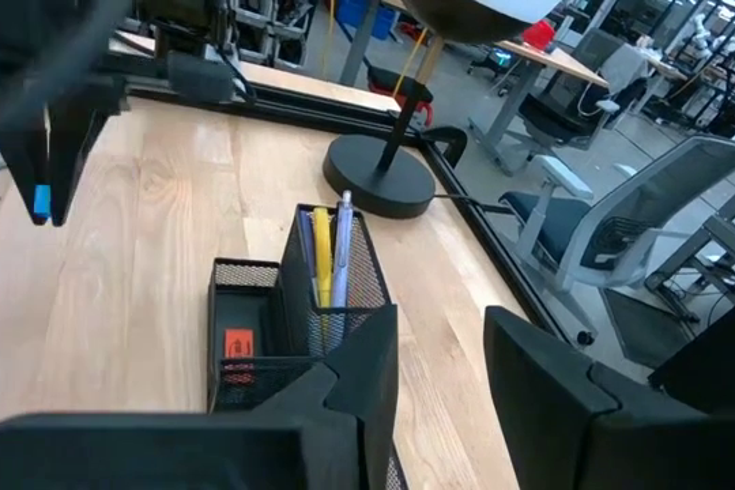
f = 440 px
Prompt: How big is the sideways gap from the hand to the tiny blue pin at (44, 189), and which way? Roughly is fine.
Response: left 20cm

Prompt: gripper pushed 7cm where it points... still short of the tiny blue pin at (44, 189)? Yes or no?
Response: yes

